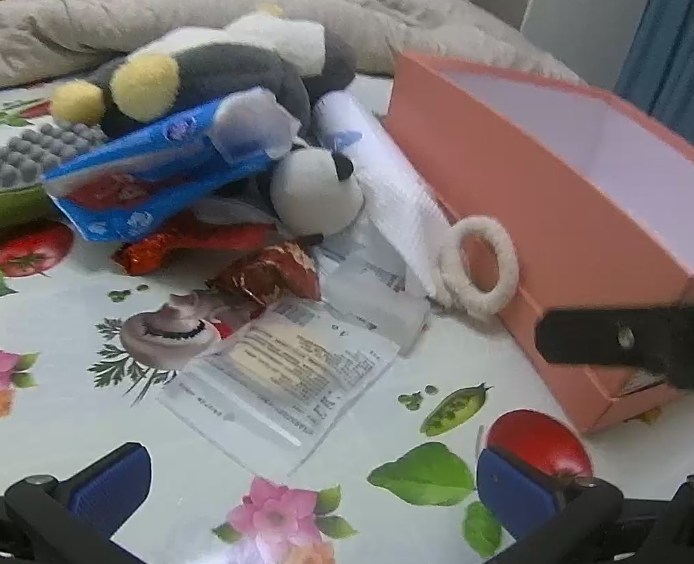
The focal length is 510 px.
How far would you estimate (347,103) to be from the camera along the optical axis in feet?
1.556

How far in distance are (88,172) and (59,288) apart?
0.250 feet

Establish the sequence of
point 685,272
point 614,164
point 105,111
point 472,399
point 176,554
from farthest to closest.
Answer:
point 614,164, point 105,111, point 472,399, point 685,272, point 176,554

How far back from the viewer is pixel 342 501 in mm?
215

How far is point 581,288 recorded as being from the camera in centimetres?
27.1

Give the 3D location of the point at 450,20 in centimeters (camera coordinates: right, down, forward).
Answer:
(21.8, -54.3, 93.8)

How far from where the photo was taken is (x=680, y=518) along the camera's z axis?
0.069m

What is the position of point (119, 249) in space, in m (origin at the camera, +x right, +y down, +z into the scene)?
(-0.150, -0.024, 0.313)

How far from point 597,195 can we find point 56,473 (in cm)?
30.9

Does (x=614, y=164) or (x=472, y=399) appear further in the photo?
(x=614, y=164)

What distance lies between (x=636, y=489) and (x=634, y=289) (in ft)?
0.391

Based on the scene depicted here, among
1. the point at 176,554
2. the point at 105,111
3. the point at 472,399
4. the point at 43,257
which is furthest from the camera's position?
the point at 105,111

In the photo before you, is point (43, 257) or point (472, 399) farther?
point (43, 257)

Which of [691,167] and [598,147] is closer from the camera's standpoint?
[691,167]

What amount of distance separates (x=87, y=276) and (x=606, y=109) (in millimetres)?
596

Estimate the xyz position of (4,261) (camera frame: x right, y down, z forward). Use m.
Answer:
(-0.237, -0.020, 0.296)

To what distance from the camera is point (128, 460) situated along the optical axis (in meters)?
0.115

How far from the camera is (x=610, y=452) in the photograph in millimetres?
265

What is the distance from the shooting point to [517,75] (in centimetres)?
49.1

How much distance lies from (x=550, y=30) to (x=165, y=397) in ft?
7.090

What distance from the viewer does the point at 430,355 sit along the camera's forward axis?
11.95 inches

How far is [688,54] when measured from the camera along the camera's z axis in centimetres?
173.7

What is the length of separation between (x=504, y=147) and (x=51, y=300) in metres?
0.309
